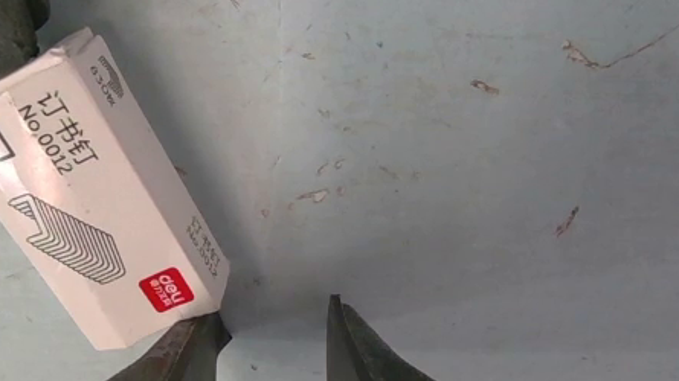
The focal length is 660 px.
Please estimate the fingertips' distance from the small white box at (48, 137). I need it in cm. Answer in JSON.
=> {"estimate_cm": 6.3}
